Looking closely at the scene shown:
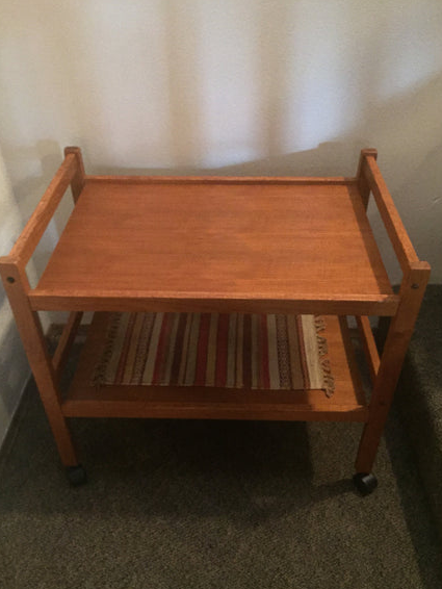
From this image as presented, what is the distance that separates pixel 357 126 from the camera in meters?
1.25

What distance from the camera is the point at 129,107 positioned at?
1.23 meters

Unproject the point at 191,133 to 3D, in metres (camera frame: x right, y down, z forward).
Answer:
(-0.07, -0.40, 1.27)

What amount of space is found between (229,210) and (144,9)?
46cm

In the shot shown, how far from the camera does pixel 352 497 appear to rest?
124cm

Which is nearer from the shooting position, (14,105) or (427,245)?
(14,105)

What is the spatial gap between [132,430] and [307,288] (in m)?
0.71

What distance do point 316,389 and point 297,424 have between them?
296 mm

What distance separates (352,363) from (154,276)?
54 cm

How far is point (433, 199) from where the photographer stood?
136cm

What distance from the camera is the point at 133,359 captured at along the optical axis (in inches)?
48.3

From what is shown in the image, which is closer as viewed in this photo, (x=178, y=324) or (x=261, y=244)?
(x=261, y=244)

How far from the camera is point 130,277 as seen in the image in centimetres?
97

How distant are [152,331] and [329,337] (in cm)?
45

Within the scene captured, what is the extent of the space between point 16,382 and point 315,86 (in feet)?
3.61

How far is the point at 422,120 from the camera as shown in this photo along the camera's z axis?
48.7 inches

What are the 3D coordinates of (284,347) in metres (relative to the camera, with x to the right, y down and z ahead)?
(0.16, 0.13, 1.26)

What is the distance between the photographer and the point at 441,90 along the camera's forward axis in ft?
3.90

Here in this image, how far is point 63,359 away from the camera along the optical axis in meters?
1.17

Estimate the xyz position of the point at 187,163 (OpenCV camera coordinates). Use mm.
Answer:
(-86, -336, 1320)
